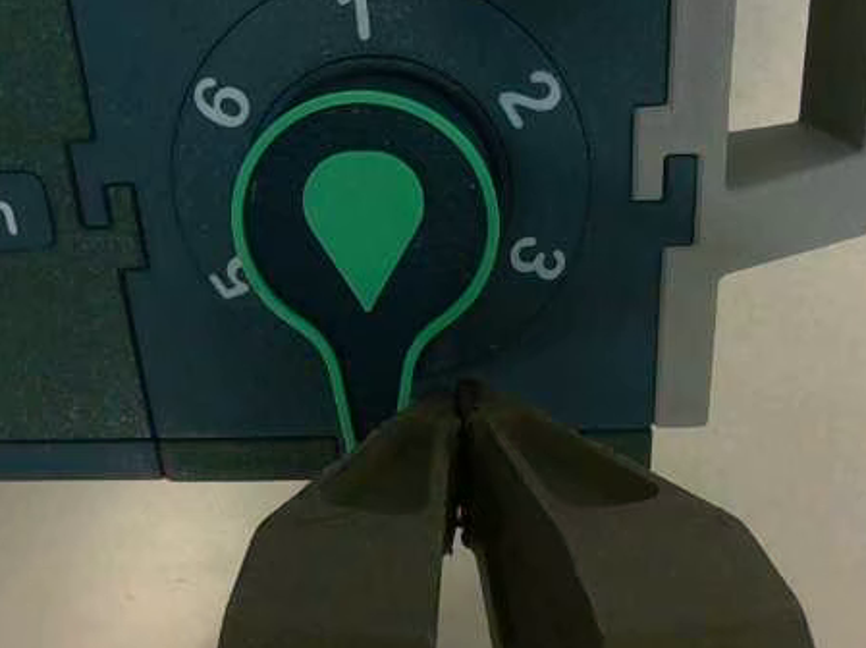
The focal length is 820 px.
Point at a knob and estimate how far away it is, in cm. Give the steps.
Position in the image: (367, 236)
Opposite edges: (300, 104), (435, 338)
Apparent size = √((435 - 300)² + (338 - 104)²) = 270 px
True size ≈ 4.2 cm
Depth = focal length · true size / apparent size = 820 · 4.2 / 270 = 12.8 cm
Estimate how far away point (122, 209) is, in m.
0.150
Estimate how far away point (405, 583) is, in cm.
7.3
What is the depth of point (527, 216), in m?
0.145
